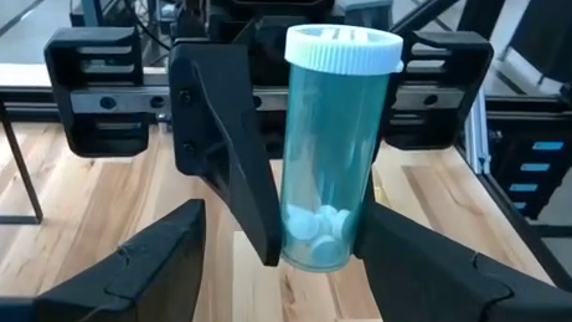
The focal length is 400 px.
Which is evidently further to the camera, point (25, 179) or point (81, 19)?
point (81, 19)

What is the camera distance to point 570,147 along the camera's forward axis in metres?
0.65

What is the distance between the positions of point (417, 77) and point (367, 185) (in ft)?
0.27

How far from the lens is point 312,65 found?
0.300 ft

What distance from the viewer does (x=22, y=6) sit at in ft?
10.08

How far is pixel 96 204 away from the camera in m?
0.43

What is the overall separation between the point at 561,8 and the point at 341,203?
122.54 inches

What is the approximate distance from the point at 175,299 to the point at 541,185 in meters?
0.76

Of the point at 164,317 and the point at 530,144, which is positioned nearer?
the point at 164,317

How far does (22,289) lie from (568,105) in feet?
2.54

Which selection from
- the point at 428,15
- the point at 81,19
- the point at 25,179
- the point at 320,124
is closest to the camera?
the point at 320,124

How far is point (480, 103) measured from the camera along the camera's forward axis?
548 millimetres

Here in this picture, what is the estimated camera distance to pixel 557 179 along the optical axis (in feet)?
2.27

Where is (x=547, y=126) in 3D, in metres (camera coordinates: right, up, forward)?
(0.390, 0.052, 0.627)

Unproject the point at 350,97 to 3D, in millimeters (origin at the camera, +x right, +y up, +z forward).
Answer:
(14, 14, 92)

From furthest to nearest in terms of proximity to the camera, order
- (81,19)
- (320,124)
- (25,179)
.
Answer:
(81,19)
(25,179)
(320,124)

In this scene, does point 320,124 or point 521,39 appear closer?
point 320,124

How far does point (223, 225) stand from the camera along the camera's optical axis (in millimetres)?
426

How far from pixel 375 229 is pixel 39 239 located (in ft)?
1.31

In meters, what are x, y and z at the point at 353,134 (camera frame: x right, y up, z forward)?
(0.016, 0.006, 0.097)

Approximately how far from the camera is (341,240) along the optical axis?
0.363 feet

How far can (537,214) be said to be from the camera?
0.74 m

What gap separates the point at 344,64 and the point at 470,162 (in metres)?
0.52
